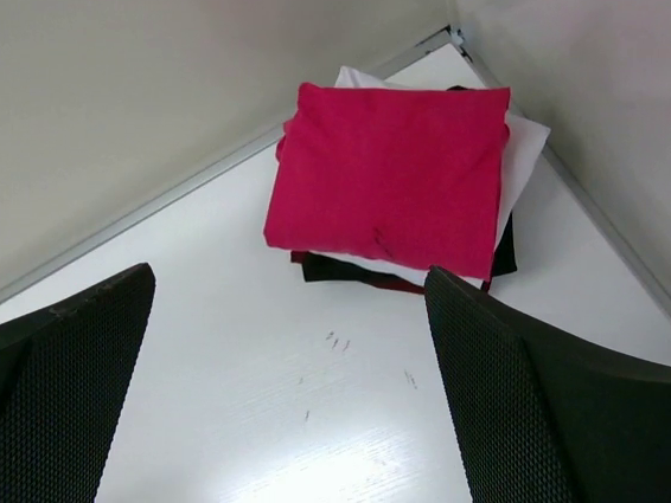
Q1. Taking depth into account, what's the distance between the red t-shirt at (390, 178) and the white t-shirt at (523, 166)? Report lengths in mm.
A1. 122

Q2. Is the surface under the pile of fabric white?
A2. Yes, it's white.

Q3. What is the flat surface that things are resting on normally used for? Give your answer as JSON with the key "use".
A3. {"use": "supporting items placed on it"}

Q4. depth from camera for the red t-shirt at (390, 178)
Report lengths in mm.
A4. 423

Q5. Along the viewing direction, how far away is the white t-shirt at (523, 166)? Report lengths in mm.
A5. 422

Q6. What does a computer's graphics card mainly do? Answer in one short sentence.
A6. It processes and renders the images shown on a display.

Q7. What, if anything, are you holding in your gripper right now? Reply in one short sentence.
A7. I'm not holding anything; my gripper is open and empty.

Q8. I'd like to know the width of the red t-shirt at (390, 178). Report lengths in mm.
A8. 209

